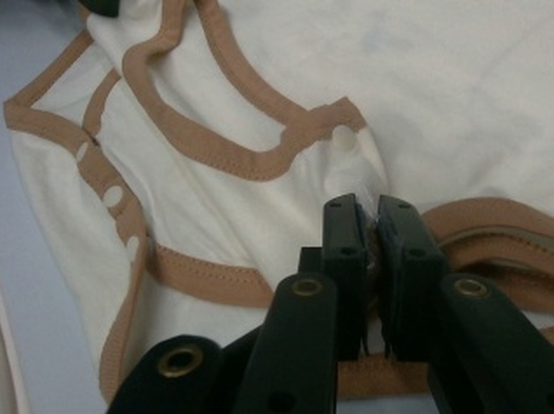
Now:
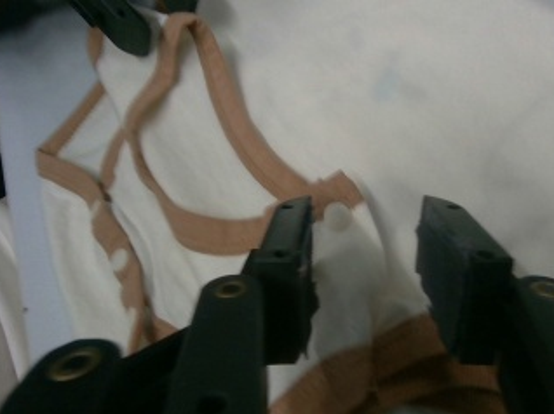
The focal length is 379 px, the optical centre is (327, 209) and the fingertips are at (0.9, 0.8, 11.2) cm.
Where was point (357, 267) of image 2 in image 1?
[365, 180]
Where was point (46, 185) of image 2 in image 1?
[18, 136]
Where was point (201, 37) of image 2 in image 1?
[203, 2]
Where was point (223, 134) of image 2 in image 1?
[227, 80]
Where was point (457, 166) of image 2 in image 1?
[444, 99]
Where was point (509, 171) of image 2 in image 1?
[490, 101]
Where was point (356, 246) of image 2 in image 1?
[362, 165]
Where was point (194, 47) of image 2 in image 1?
[195, 11]
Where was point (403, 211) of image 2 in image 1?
[400, 138]
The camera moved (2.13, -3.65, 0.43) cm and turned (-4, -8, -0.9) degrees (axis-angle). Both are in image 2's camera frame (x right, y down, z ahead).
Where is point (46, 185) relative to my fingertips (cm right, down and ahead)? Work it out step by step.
Same point in image 1: (18, 136)
Lens distortion: small
With the camera's turn undone = (18, 136) rotated by (4, 8, 0.9) degrees = (95, 112)
Shift in y = 112 − 185 = -73 px
Pixels from centre = 112 − 209 = -97 px
Depth = (focal length × move down − pixels from centre × move ahead) ÷ shift = (379 × (-3.65) − (-97) × 0.43) ÷ (-73) = (-1383.35 − (-41.71)) ÷ (-73) = -1341.64 ÷ (-73) = 18.4 cm
Right of the camera ≈ -13.8 cm
Down from the camera ≈ -1.2 cm
Offset = (right, down, depth) − fingertips = (-13.8, -1.2, 18.4) − (0.9, 0.8, 11.2) = (-14.7, -2.0, 7.2) cm
Would the fingertips close on that exact spot? no
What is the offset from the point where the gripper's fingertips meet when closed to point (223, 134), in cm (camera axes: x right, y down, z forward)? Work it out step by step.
Same point in image 1: (227, 80)
Lens distortion: small
With the camera's turn undone = (227, 80) rotated by (4, 8, 0.9) degrees = (282, 52)
Shift in y = 52 − 134 = -82 px
Pixels from centre = 52 − 209 = -157 px
Depth = (focal length × move down − pixels from centre × move ahead) ÷ shift = (379 × (-3.65) − (-157) × 0.43) ÷ (-82) = (-1383.35 − (-67.51)) ÷ (-82) = -1315.84 ÷ (-82) = 16.0 cm
Right of the camera = (x − centre x) × depth ÷ focal length = (223 − 327) × 16.0 ÷ 379 = -4.4 cm
Down from the camera = (y − centre y) × depth ÷ focal length = (134 − 209) × 16.0 ÷ 379 = -3.2 cm
Offset = (right, down, depth) − fingertips = (-4.4, -3.2, 16.0) − (0.9, 0.8, 11.2) = (-5.3, -4.0, 4.8) cm
Would the fingertips close on that exact spot? no
